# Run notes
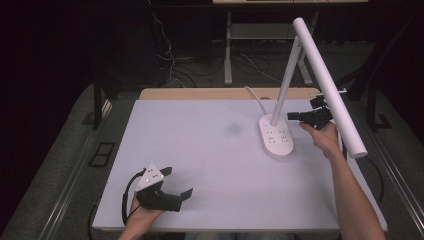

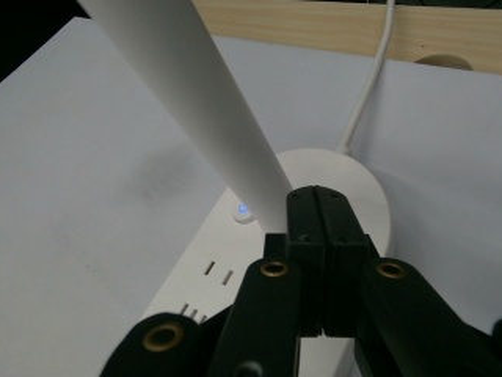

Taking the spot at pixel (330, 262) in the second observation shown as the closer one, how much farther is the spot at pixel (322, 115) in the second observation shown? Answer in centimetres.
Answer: 16.8 cm.
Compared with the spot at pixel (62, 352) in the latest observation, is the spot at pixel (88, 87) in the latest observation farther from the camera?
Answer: Yes.
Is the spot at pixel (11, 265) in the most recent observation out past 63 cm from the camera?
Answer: No.
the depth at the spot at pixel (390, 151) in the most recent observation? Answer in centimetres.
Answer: 20.5 cm.
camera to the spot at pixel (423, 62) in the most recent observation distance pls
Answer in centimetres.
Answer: 25.7 cm.
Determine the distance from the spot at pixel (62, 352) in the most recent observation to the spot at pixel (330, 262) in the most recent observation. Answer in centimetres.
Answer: 22.1 cm.
